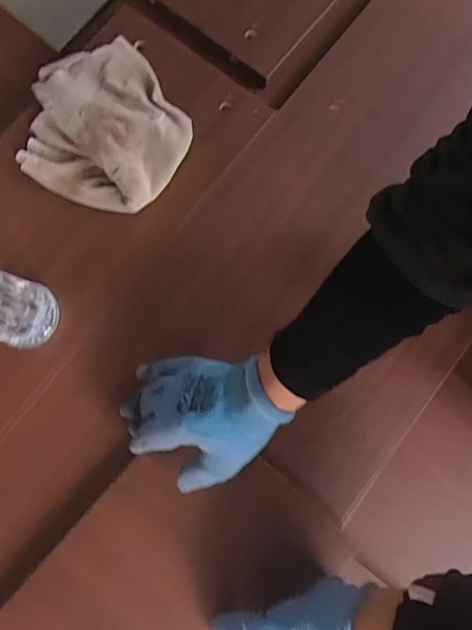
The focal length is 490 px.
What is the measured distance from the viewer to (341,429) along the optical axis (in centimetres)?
52.0

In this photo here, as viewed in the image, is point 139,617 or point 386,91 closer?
point 139,617

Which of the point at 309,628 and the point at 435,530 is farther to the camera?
the point at 435,530

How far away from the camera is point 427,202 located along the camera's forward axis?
0.289m

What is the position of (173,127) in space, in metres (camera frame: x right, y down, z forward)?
(-0.069, -0.209, 0.550)

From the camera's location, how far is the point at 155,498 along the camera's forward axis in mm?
495

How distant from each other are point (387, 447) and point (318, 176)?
30.2 cm

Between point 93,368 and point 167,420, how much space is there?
15.9 centimetres

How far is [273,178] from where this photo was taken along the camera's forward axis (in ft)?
1.795

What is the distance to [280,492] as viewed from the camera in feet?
1.624

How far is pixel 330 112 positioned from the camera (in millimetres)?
568

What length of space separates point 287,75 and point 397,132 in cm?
18.1

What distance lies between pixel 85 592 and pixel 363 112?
57.9cm

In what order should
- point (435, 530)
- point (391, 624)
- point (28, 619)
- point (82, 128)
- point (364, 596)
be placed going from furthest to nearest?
point (435, 530), point (82, 128), point (28, 619), point (364, 596), point (391, 624)

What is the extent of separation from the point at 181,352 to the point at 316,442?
173mm

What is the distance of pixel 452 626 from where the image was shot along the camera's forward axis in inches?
13.73

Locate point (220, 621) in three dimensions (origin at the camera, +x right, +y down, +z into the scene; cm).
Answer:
(-1.4, 28.0, 45.0)

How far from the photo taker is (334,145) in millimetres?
550

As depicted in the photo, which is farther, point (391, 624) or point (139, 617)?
point (139, 617)

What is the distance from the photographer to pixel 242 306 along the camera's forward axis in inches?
21.34

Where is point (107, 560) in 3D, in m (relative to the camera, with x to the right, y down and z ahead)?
(-0.124, 0.237, 0.476)

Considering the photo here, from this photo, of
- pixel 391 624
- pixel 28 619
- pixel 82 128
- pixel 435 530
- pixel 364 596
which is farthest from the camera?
pixel 435 530

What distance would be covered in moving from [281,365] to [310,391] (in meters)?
0.032
